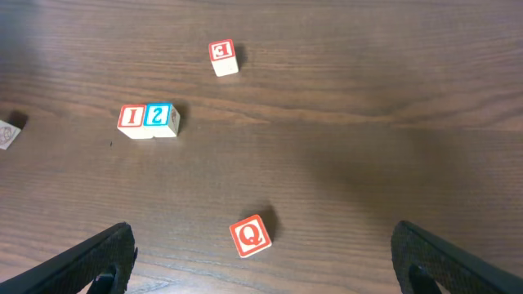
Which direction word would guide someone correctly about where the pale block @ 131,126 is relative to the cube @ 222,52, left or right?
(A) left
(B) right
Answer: A
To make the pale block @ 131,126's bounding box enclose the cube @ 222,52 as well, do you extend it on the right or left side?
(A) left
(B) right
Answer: B
